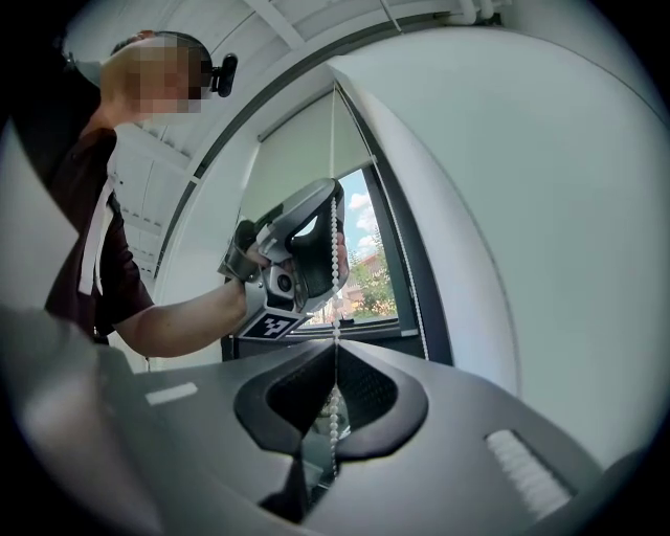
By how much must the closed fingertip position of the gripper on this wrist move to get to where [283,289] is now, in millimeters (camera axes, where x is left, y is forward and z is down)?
(53, 52, -28)

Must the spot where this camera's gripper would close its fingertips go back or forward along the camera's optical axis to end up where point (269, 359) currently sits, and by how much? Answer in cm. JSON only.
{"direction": "back", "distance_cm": 3.4}

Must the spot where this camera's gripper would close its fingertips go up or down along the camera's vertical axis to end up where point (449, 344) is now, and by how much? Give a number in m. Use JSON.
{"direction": "down", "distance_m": 0.079}

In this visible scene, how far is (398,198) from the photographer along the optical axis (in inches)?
12.97

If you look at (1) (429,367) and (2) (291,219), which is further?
(2) (291,219)

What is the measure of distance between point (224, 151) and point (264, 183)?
1.386ft

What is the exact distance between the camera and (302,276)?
0.185 m

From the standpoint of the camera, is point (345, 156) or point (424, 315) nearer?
point (424, 315)

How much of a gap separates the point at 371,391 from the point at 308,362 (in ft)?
0.121

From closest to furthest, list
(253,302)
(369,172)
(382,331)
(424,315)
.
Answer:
(253,302)
(424,315)
(382,331)
(369,172)

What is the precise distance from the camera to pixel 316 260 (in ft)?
0.604

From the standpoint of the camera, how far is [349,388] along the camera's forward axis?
0.087 m

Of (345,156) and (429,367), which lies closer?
(429,367)

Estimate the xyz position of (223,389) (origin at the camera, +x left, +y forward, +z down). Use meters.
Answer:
(0.046, 0.044, 0.049)

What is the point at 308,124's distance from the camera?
27.51 inches

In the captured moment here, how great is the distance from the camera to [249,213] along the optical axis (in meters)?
0.695

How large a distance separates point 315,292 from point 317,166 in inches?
20.77

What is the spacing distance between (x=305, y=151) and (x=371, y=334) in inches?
29.55

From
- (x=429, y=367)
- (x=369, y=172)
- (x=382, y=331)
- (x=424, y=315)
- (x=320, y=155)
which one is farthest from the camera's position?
(x=320, y=155)

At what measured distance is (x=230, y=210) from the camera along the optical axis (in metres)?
0.713

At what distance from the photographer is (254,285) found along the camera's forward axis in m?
0.154

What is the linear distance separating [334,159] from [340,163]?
0.144 ft

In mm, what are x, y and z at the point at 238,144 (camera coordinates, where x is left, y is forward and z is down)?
(692, 805, -817)

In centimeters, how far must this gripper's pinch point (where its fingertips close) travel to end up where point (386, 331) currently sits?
24.5

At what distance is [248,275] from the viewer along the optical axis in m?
0.162

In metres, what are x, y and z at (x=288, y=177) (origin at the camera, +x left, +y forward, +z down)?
(0.220, 0.602, -0.374)

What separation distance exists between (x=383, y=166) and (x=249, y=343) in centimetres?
72.3
